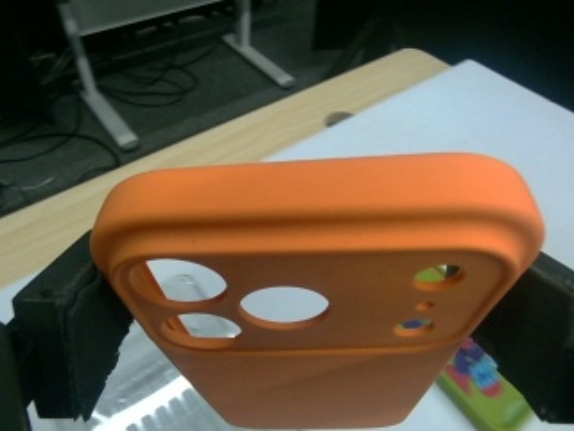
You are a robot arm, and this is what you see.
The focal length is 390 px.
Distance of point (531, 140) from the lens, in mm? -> Estimated at 486 millimeters.
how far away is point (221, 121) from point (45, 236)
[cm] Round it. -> Somewhere around 126 centimeters.
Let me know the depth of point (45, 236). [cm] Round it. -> I'd say 36 centimeters.
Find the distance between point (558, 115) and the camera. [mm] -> It's roughly 522 millimeters from the lens.
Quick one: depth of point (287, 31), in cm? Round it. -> It's 205 centimeters away.
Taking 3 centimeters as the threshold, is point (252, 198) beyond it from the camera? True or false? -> True
